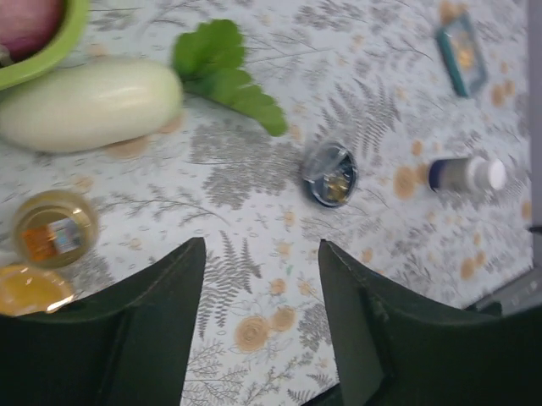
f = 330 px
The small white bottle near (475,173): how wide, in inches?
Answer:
The small white bottle near (475,173): about 1.8 in.
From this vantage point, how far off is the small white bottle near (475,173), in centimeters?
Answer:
42.4 cm, roughly.
